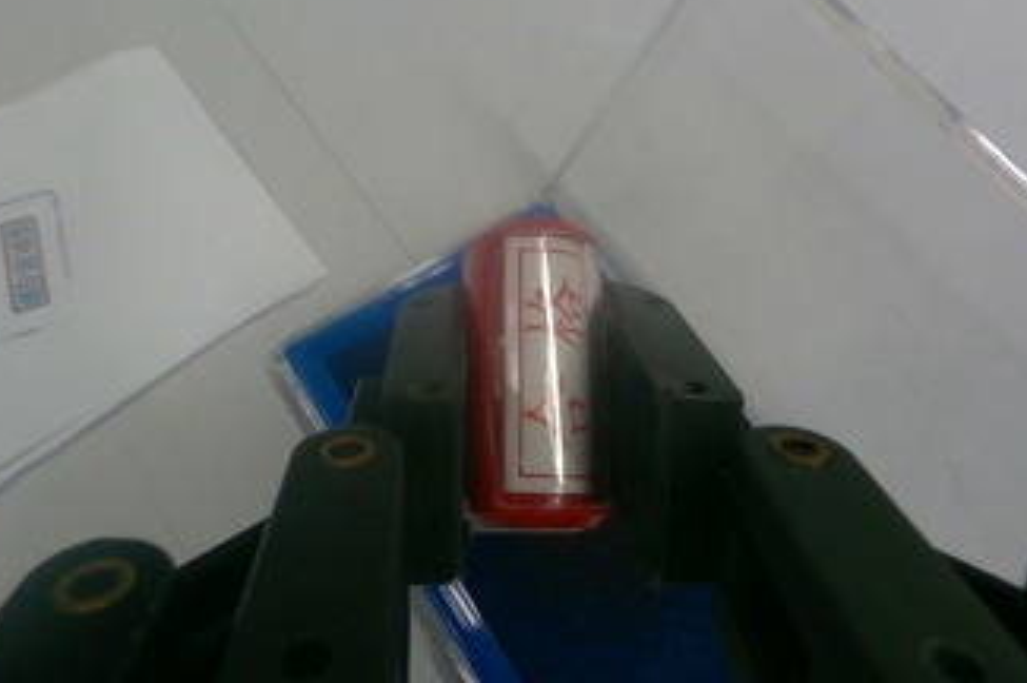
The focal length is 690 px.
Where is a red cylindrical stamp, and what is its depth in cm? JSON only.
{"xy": [532, 264], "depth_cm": 9.7}
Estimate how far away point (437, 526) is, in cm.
7.8
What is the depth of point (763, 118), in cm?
22.4
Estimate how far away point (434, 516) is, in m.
0.078
